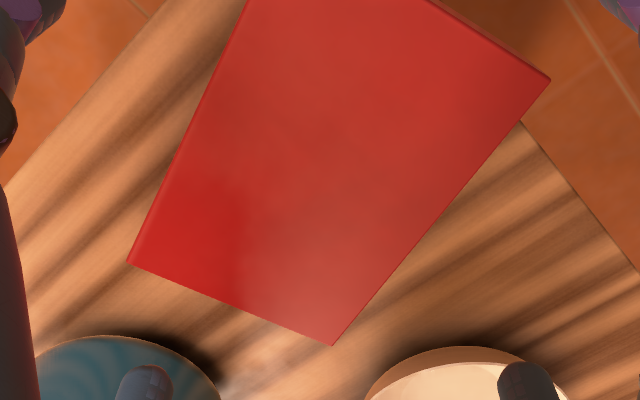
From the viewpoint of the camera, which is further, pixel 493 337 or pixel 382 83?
pixel 493 337

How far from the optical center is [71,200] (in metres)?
0.351

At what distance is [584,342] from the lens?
418mm

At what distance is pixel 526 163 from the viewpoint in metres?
0.333

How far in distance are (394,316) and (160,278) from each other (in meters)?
0.185

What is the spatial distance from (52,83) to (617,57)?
1.048m

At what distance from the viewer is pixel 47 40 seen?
91.6cm

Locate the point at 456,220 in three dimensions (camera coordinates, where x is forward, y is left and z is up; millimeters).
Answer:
(357, -96, -14)

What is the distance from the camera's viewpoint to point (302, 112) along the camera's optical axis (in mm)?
263

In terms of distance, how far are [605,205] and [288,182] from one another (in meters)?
1.019

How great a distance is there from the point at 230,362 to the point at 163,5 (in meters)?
0.290

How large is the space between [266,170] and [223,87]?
0.051 metres

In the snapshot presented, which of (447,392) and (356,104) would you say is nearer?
(356,104)

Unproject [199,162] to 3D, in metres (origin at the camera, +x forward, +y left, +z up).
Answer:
(0.279, 0.066, 0.021)

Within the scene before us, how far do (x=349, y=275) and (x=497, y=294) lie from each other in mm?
141

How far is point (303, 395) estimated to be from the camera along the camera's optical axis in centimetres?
45.6

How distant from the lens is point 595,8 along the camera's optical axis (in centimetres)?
88.0

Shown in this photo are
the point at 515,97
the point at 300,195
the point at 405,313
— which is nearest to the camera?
the point at 515,97

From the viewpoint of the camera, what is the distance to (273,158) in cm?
27.7

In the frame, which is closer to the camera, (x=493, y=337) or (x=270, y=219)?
(x=270, y=219)

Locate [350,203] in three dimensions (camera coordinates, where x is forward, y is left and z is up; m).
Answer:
(0.292, -0.018, -0.002)

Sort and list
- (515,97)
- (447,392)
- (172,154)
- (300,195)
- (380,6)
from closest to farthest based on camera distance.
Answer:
(380,6) < (515,97) < (300,195) < (172,154) < (447,392)

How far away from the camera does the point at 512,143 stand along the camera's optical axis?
0.326m
